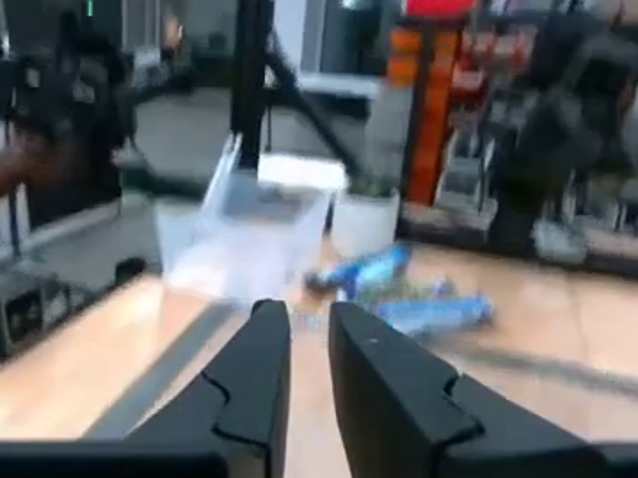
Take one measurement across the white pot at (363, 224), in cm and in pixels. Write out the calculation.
Actual span: about 7.5 cm
Edges: (331, 225), (395, 227)
Span in pixels = sqrt((395 - 331)^2 + (227 - 225)^2) = 64 px
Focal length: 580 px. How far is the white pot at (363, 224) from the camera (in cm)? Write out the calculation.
Depth = focal length * actual span / span in pixels = 580 * 7.5 / 64 = 68.0 cm
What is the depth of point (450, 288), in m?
0.58
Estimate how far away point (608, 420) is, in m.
0.42
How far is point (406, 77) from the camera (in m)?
2.71
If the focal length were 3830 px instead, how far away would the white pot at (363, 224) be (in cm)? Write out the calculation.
Depth = focal length * actual span / span in pixels = 3830 * 7.5 / 64 = 448.8 cm
